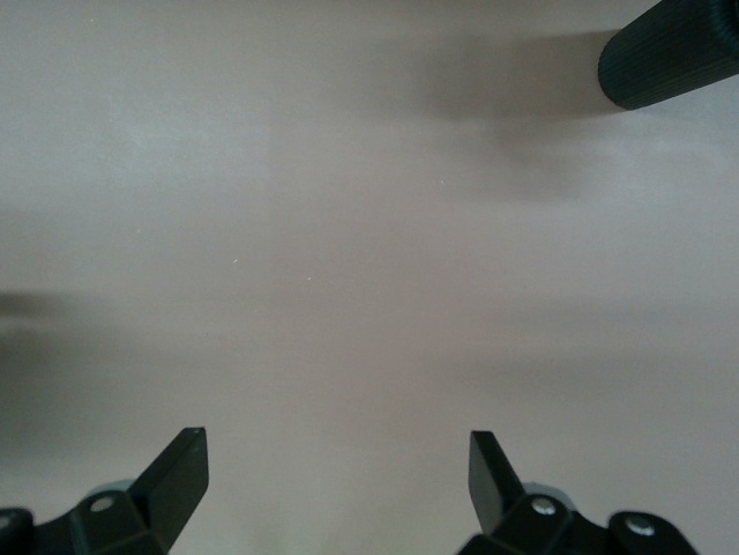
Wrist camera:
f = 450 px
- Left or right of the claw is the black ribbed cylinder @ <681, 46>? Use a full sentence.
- Relative to my fingers, the black ribbed cylinder @ <681, 46> is on my right.
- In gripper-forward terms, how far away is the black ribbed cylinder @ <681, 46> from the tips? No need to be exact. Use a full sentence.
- Looking down the gripper's axis, the fingertips are behind the black ribbed cylinder @ <681, 46> by 25 centimeters.
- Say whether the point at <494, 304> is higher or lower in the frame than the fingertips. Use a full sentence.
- The point at <494, 304> is higher in the frame.
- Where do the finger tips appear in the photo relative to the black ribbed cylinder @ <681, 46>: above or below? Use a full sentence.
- The finger tips appear below the black ribbed cylinder @ <681, 46> in the photo.
